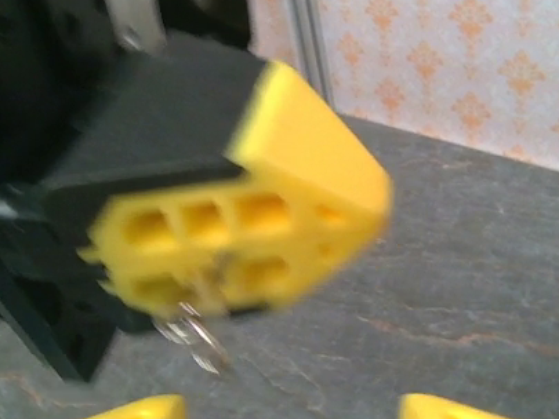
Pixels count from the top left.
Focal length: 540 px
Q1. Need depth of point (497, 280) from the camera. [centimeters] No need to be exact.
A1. Around 50 centimeters.

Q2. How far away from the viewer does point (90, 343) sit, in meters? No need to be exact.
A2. Around 0.15 meters.

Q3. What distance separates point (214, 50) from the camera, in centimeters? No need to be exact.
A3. Around 13 centimeters.

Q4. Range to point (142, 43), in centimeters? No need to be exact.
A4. Around 17 centimeters.

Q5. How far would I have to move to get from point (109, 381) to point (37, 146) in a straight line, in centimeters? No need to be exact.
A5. Around 44 centimeters.

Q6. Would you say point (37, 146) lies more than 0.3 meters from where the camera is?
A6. No.

